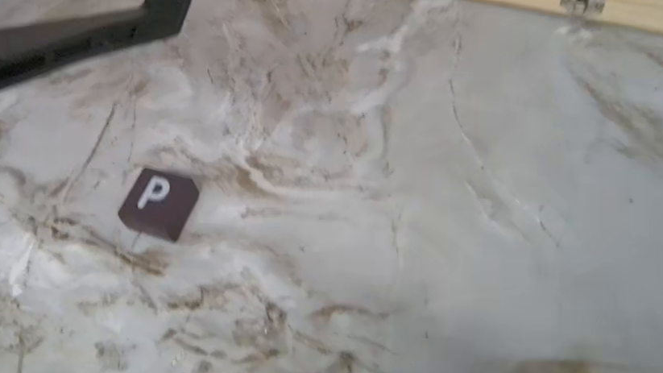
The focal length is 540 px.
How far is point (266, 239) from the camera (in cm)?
26.0
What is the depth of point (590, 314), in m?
0.208
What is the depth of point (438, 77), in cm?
29.6
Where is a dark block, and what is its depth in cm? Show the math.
Pixel: (163, 196)
Endpoints: (144, 232), (173, 173)
Size in the image = sqrt((173 - 144)^2 + (232 - 173)^2) = 66 px
Actual size ≈ 3.3 cm
Distance = focal length * actual size / size in the image = 540 * 3.3 / 66 = 27.0 cm
